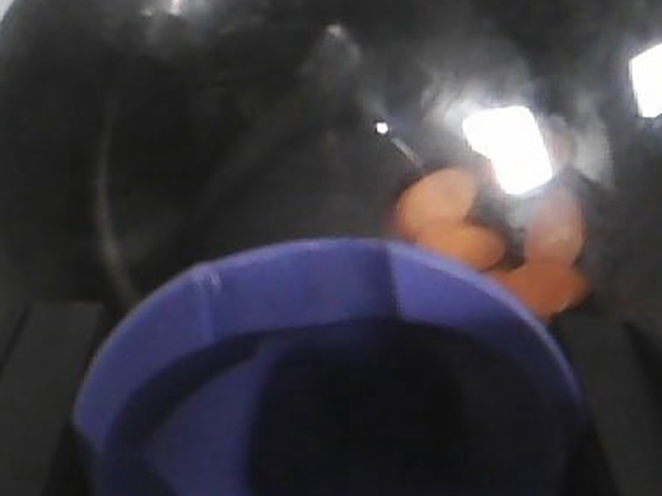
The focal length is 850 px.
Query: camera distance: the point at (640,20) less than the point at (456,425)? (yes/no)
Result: No.
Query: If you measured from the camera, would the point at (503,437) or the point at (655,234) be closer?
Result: The point at (503,437).
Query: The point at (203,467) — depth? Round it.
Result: ~9 cm.
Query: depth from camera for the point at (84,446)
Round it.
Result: ~9 cm.
